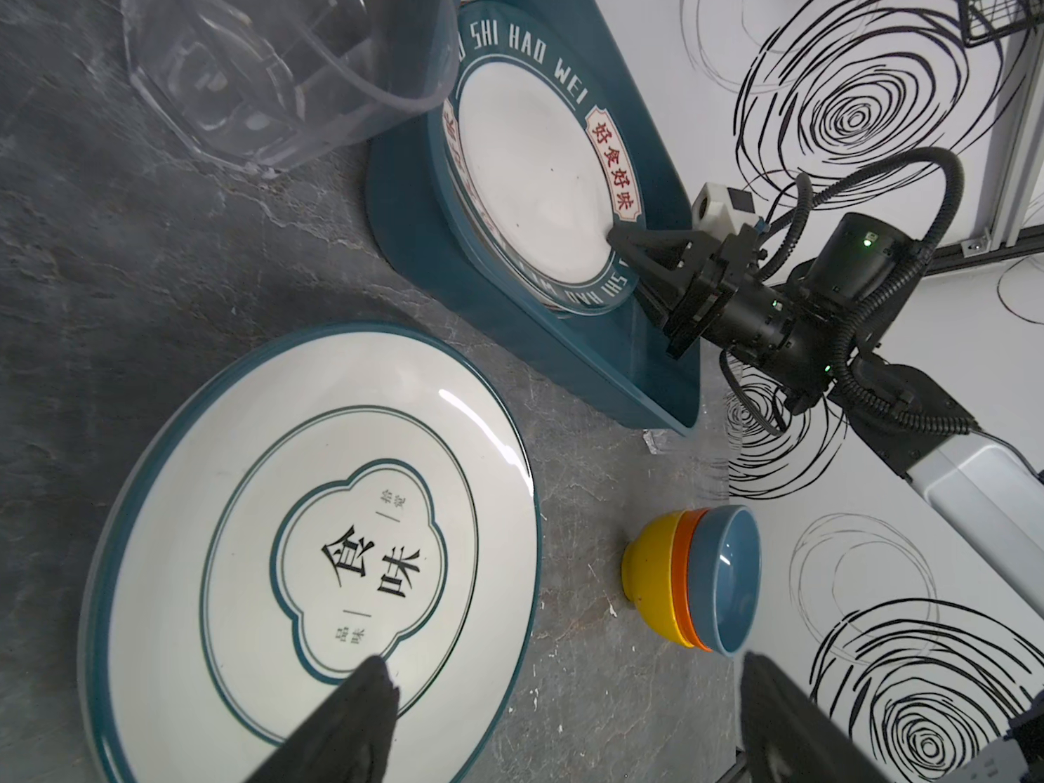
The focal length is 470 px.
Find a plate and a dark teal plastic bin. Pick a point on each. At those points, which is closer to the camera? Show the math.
Plate: pixel (323, 526), depth ≈ 19.5 cm
Dark teal plastic bin: pixel (482, 291), depth ≈ 23.4 cm
Compare the depths: 19.5 < 23.4
Closer: plate
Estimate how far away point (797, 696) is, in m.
0.079
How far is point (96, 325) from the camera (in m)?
0.151
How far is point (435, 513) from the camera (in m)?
0.246
